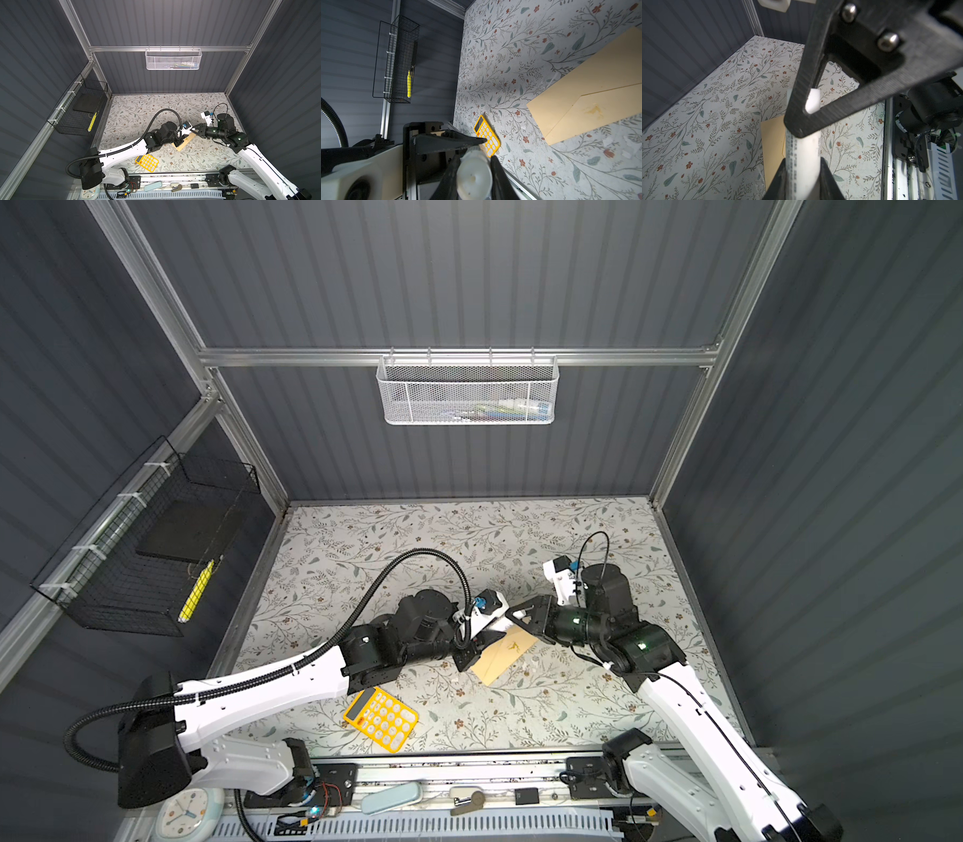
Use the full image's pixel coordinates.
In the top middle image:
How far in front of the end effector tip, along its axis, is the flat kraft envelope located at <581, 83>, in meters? approx. 0.149 meters
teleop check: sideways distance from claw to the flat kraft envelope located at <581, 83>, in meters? right by 0.215 meters
